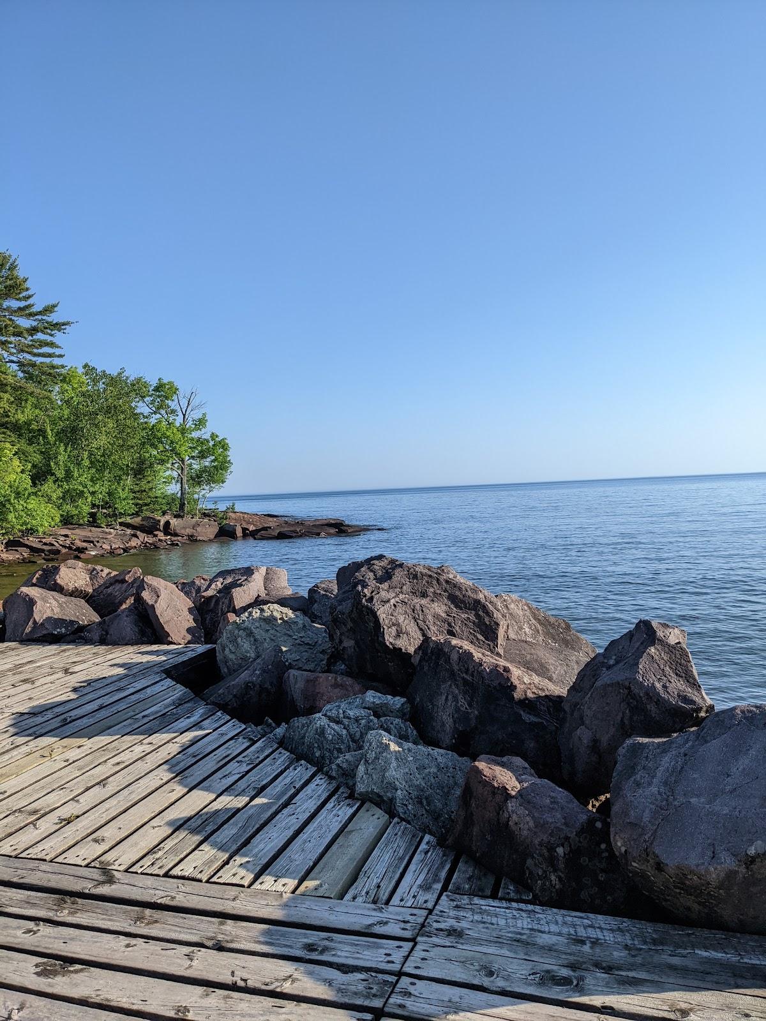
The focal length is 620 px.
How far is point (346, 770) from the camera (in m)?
4.598
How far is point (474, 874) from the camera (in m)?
3.422
